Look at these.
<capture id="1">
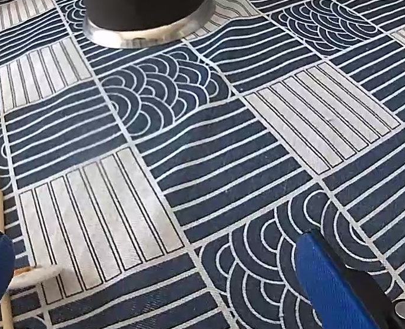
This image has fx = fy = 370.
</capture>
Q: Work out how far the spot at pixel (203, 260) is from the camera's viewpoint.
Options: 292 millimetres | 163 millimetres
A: 163 millimetres
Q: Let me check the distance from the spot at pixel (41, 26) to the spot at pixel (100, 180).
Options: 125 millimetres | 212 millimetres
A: 212 millimetres
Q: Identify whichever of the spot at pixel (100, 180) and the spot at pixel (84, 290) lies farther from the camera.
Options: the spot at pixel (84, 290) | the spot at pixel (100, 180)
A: the spot at pixel (100, 180)
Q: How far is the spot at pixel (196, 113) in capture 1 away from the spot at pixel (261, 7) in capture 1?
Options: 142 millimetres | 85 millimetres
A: 142 millimetres
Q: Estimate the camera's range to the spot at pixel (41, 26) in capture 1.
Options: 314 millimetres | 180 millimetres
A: 314 millimetres
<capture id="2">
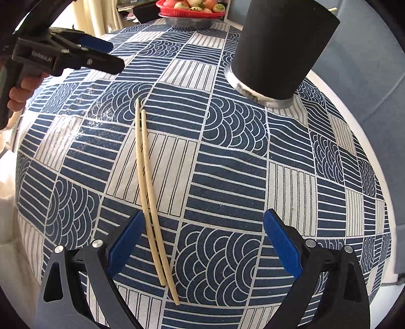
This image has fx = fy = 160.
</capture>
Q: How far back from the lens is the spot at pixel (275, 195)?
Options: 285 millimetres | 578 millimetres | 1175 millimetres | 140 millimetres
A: 140 millimetres
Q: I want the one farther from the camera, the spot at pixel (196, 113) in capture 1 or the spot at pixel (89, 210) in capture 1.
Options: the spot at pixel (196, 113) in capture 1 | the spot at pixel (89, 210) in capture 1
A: the spot at pixel (196, 113) in capture 1
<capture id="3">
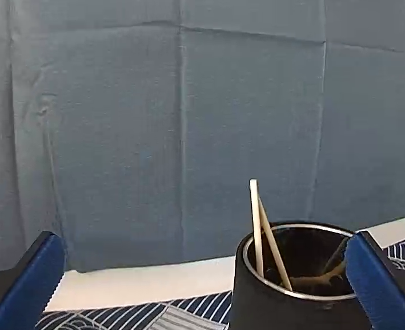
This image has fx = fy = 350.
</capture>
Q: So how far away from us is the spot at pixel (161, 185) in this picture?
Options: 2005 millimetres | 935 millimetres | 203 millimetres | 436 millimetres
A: 436 millimetres
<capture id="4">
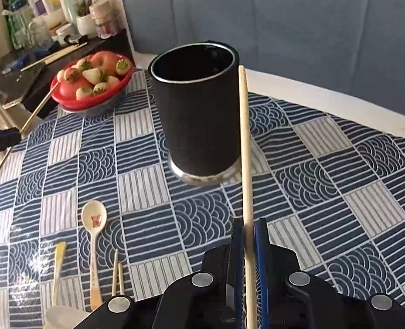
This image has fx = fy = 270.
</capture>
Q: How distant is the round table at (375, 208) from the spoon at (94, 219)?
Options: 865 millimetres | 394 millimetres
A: 394 millimetres
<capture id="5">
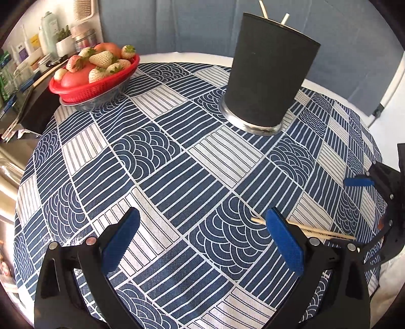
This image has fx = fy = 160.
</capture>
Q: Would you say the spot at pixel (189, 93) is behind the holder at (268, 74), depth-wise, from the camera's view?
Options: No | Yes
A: Yes
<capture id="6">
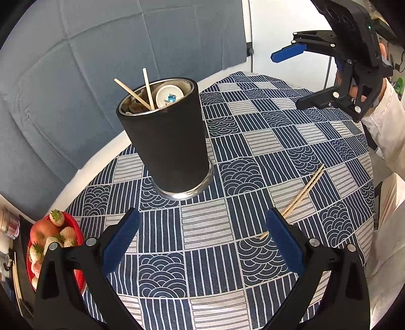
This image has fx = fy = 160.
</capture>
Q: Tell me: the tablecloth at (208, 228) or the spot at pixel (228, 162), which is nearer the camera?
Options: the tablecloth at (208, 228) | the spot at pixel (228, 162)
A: the tablecloth at (208, 228)
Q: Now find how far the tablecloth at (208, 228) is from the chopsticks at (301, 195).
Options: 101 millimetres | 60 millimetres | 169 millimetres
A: 169 millimetres
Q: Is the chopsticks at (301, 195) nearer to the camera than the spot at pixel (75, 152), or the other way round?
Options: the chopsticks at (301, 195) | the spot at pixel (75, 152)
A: the chopsticks at (301, 195)
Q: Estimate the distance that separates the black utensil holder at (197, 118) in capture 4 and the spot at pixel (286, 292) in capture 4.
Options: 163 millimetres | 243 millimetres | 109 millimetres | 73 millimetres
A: 243 millimetres
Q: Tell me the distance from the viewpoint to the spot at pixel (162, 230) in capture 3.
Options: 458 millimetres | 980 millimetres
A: 458 millimetres
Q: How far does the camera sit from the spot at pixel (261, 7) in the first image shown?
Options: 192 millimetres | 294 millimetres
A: 294 millimetres
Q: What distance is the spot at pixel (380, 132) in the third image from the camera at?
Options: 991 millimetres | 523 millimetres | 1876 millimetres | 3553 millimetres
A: 523 millimetres
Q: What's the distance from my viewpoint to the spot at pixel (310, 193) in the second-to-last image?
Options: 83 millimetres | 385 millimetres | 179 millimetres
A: 179 millimetres
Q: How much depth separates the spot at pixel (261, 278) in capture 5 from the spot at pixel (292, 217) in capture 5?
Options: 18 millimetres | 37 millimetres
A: 37 millimetres
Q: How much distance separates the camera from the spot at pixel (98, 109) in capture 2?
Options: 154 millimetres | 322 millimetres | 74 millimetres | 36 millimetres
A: 154 millimetres
